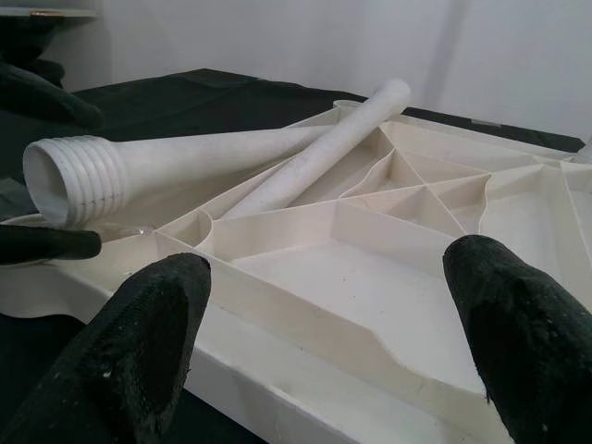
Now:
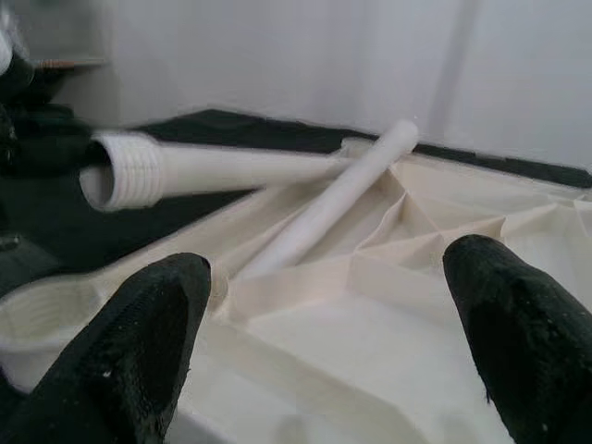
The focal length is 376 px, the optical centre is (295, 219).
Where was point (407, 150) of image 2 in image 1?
[398, 111]
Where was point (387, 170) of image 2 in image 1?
[376, 128]
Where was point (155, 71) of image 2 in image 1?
[147, 26]
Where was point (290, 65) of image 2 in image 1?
[286, 23]
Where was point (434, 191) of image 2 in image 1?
[423, 150]
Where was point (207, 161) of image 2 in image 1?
moved
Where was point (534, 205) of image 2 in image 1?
[520, 165]
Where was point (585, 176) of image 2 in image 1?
[575, 144]
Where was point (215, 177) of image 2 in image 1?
moved
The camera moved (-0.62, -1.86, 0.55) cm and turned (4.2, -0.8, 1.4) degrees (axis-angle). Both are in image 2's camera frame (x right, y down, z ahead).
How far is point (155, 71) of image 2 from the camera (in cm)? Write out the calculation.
Same point in image 1: (147, 26)
Lens distortion: small
Corrected for the turn = (147, 26) rotated by (-4.2, 0.8, -1.4) degrees = (154, 64)
Disparity in y = 64 - 71 = -7 px, too small to triangulate
Depth ≈ 86.4 cm
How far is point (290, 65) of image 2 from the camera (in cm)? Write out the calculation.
Same point in image 1: (286, 23)
Lens distortion: small
Corrected for the turn = (286, 23) rotated by (-4.2, 0.8, -1.4) degrees = (287, 57)
Disparity in y = 57 - 65 = -8 px, too small to triangulate
Depth ≈ 79.0 cm
